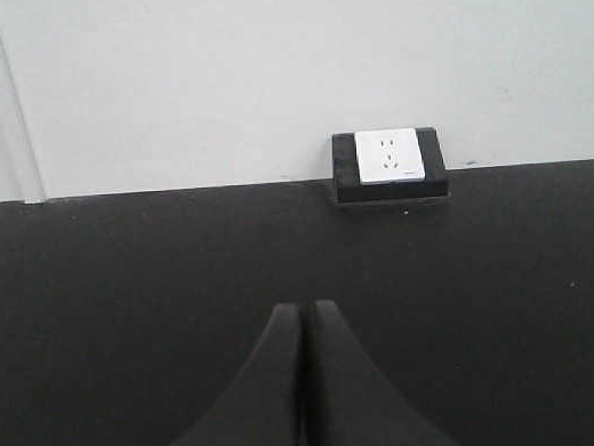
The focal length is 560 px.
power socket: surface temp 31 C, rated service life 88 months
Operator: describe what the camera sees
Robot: A black surface meets a white wall, with a white power socket on a black mount near the wall and a dark, blurry pointed shape at the bottom centre.
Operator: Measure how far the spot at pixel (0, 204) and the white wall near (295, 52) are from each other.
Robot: About 0.477 metres
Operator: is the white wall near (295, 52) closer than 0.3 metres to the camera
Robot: No
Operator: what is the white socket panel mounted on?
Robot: a black box-like base
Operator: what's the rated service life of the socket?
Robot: 88 months
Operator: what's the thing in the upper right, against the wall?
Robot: a white power socket on a black mount
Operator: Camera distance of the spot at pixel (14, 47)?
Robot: About 0.728 metres
